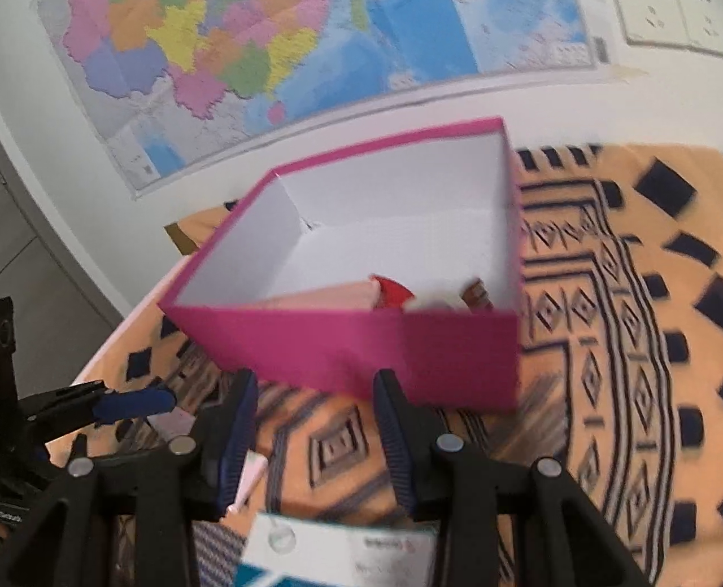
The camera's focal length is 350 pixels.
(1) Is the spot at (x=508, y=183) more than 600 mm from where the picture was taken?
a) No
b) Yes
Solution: a
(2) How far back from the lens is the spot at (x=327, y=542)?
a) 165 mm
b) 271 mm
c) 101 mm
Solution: a
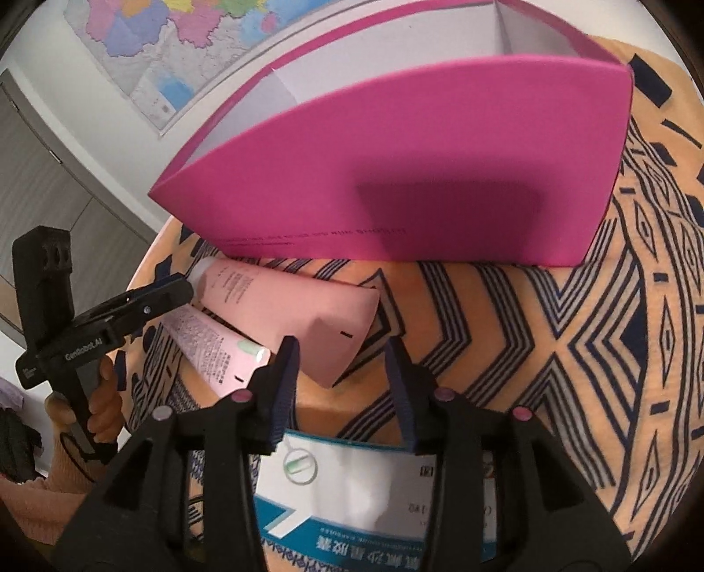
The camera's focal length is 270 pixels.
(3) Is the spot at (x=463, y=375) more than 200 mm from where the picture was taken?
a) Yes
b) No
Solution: b
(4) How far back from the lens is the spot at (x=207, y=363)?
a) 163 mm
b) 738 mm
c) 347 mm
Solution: a
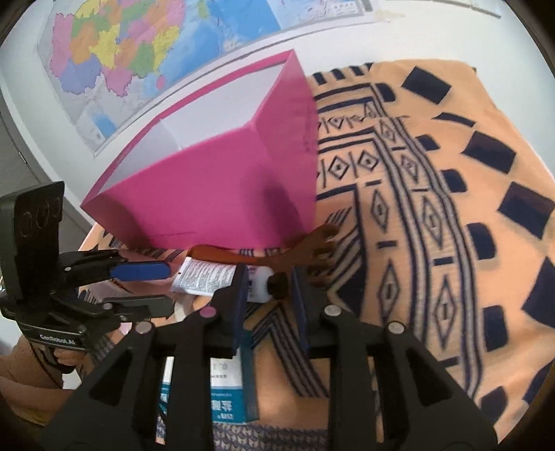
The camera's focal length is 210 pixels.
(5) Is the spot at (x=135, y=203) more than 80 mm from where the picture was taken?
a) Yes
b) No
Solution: a
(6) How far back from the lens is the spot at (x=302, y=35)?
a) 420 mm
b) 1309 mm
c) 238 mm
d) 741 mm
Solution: c
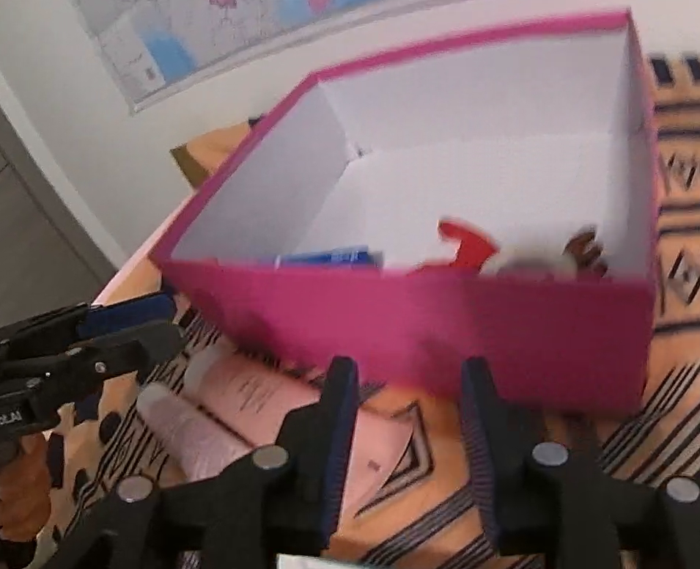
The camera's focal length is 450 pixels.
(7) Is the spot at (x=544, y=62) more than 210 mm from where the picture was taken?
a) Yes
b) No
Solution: a
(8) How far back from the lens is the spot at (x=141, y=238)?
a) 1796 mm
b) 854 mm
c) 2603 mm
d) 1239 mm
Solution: d
